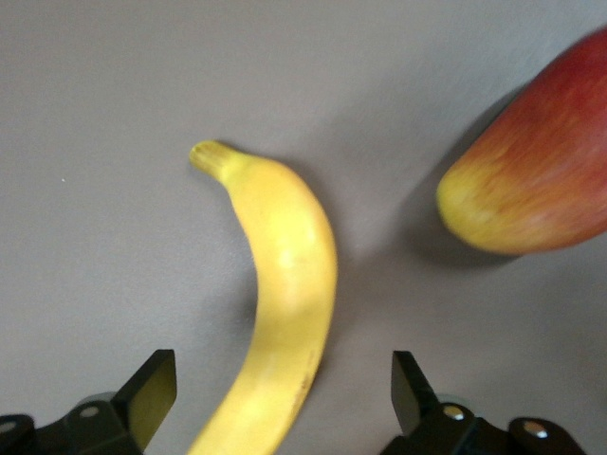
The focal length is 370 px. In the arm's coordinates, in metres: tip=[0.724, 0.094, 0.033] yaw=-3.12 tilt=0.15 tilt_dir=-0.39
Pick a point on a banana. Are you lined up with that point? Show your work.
Banana: at (283, 220)
Spot straight below the gripper: (283, 369)
Gap right in the image ~ 0.000 m
Gap up in the image ~ 0.067 m
Image right, in the arm's axes = (cos(yaw), sin(yaw)) = (cos(-3.12), sin(-3.12)) = (-1.000, -0.022)
Image up, in the arm's axes = (-sin(yaw), cos(yaw)) = (0.022, -1.000)
Move = gap right * image right + gap up * image up = 0.000 * (-1.000, -0.022) + 0.067 * (0.022, -1.000) = (0.001, -0.067) m
Target = tip + move = (0.724, 0.094) + (0.001, -0.067) = (0.725, 0.027) m
Distance to move = sqrt(0.001**2 + (-0.067)**2) = 0.067 m
Lined up (within 0.02 m)? 0.067 >= 0.02, so no
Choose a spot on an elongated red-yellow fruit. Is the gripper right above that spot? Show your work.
Elongated red-yellow fruit: at (525, 191)
Spot straight below the gripper: (283, 369)
Gap right in the image ~ 0.096 m
Gap up in the image ~ 0.075 m
Image right, in the arm's axes = (cos(yaw), sin(yaw)) = (cos(-3.12), sin(-3.12)) = (-1.000, -0.022)
Image up, in the arm's axes = (-sin(yaw), cos(yaw)) = (0.022, -1.000)
Move = gap right * image right + gap up * image up = 0.096 * (-1.000, -0.022) + 0.075 * (0.022, -1.000) = (-0.094, -0.077) m
Target = tip + move = (0.724, 0.094) + (-0.094, -0.077) = (0.630, 0.017) m
Distance to move = sqrt((-0.094)**2 + (-0.077)**2) = 0.122 m
Lined up (within 0.02 m)? 0.122 >= 0.02, so no
